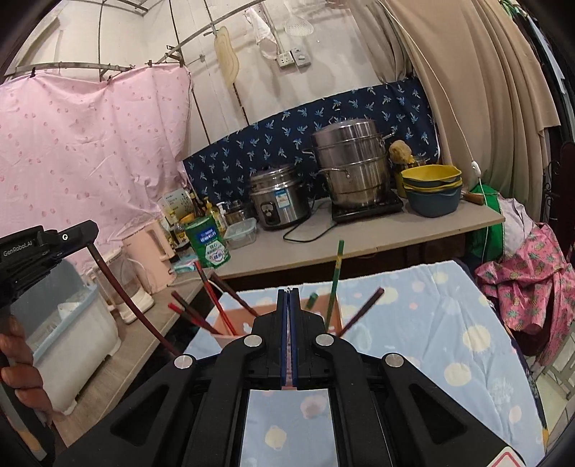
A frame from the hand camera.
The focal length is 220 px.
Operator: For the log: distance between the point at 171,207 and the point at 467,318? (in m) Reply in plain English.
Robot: 1.337 metres
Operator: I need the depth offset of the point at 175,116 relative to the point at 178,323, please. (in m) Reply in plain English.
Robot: Approximately 0.347 metres.
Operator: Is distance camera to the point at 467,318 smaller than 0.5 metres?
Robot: Yes
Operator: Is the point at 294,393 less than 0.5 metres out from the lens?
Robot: Yes
